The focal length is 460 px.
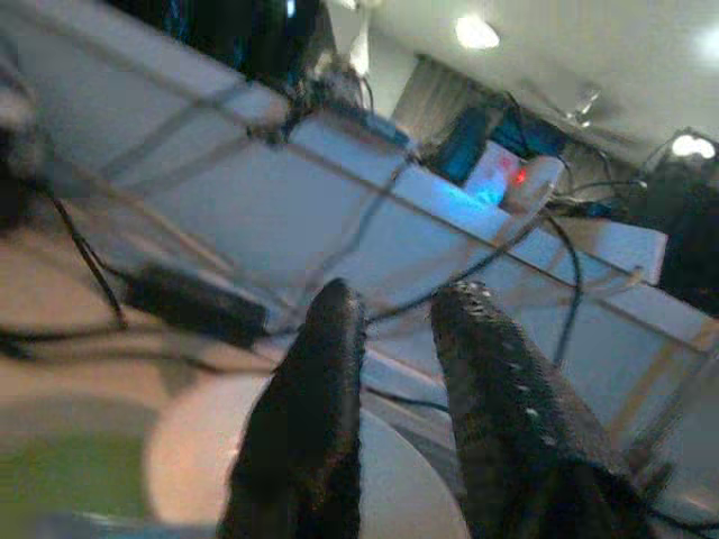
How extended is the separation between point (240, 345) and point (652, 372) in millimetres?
427

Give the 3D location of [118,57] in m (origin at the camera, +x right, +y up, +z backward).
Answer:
(-0.232, 0.210, -0.434)

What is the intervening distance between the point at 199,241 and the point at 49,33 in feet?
0.79

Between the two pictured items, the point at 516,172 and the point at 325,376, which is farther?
the point at 516,172

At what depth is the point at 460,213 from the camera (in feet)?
1.44

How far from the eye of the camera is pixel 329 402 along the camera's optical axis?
0.208 ft

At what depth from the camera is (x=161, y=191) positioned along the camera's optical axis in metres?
0.46

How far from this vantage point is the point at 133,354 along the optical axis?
1.185 ft

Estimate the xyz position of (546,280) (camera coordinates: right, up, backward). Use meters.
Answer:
(0.183, -0.004, -0.448)

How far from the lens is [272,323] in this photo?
1.555 ft

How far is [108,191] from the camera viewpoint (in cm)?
46.0

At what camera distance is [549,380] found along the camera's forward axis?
0.07 meters

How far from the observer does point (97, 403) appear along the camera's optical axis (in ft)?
0.98

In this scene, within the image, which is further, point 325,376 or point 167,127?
point 167,127

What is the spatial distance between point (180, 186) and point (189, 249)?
0.06 metres

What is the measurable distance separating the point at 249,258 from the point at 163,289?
0.290 feet

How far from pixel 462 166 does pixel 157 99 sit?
31.6cm

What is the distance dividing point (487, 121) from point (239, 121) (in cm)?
25.9

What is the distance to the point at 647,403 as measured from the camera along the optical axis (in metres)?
0.48

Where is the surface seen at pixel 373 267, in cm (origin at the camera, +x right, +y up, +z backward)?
(1.3, 0.8, -45.7)

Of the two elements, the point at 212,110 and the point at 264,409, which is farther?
the point at 212,110
